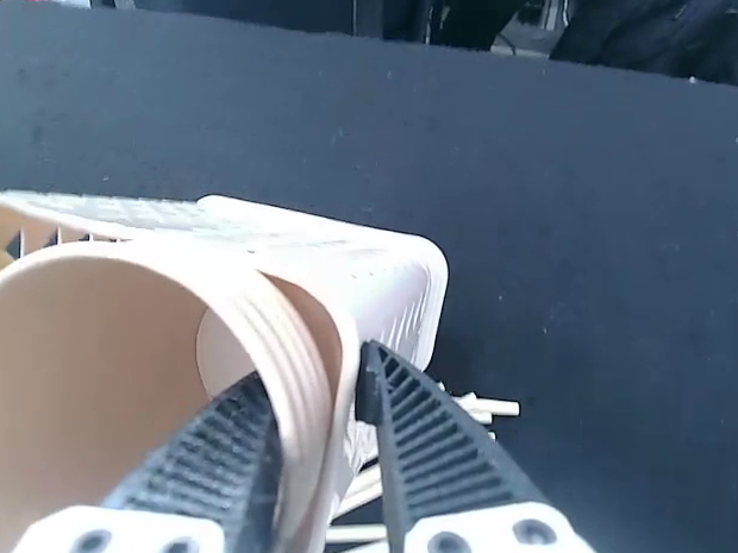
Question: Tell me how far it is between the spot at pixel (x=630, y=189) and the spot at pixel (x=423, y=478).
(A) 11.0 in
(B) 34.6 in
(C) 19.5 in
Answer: A

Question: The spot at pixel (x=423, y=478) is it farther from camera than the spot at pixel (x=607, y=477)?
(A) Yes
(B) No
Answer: B

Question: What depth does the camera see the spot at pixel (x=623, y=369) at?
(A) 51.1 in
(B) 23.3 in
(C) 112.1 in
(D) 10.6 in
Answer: D

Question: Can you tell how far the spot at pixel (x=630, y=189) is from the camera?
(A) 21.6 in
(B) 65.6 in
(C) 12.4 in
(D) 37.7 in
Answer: C

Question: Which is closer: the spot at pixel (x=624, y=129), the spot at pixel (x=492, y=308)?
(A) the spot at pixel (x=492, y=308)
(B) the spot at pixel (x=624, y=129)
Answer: A

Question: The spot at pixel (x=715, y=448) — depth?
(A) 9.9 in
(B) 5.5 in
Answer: A

